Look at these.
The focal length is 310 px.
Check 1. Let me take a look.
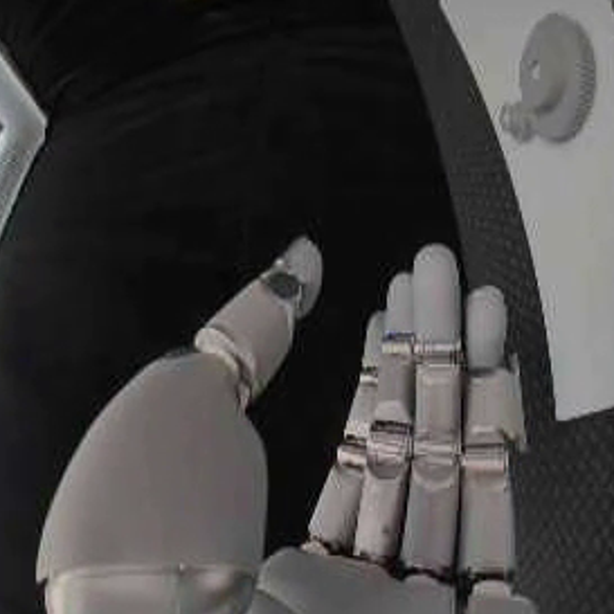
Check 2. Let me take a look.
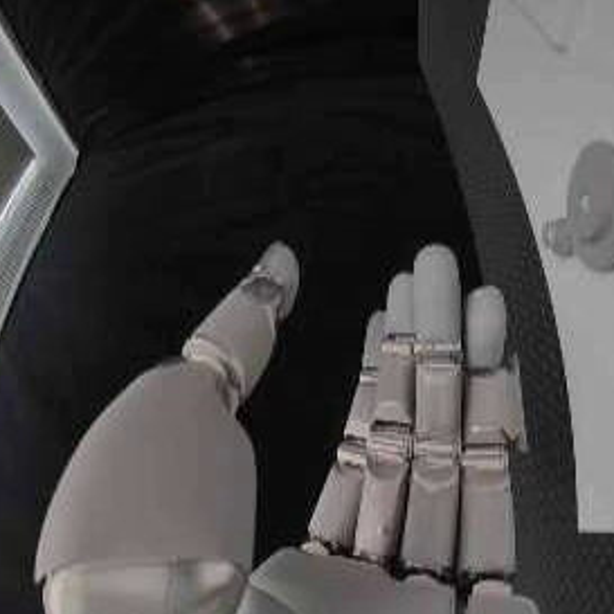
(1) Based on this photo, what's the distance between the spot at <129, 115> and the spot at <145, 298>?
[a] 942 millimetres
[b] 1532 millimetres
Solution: a
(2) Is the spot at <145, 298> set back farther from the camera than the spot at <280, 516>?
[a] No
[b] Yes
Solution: b
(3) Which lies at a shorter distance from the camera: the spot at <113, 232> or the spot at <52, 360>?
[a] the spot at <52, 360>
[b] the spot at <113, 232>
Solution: a
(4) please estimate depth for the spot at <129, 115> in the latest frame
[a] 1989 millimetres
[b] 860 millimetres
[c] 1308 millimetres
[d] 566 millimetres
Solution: c
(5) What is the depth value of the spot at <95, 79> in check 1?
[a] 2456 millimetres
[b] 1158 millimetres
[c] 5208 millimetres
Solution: b
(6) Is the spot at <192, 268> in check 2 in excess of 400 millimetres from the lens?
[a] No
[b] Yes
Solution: b
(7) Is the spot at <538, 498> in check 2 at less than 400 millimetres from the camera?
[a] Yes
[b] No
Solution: a
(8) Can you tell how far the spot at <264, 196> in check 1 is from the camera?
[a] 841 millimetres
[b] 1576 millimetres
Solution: a
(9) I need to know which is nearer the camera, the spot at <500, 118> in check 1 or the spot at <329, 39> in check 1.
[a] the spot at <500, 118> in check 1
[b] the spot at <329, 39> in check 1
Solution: a
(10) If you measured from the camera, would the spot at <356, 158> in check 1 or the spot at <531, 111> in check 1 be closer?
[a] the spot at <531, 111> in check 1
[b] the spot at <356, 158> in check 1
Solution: a
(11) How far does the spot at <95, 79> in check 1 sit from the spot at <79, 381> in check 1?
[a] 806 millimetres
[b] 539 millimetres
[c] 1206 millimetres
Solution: c
